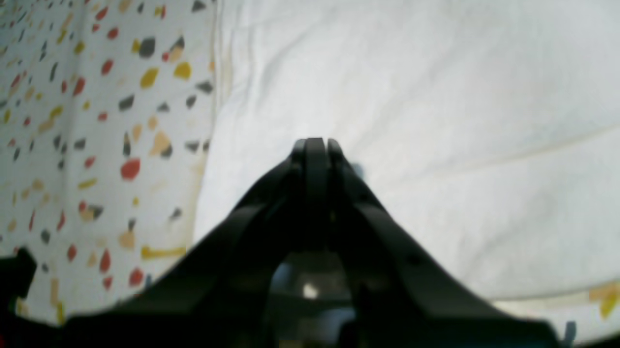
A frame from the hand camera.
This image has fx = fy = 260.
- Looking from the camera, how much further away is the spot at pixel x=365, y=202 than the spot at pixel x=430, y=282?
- 0.027 metres.
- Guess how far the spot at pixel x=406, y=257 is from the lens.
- 0.062 metres.
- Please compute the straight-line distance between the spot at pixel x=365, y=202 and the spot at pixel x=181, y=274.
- 0.053 metres.
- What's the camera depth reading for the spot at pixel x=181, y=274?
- 0.056 metres.
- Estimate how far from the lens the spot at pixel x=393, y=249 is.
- 0.065 metres.
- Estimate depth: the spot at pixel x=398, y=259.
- 0.062 metres.
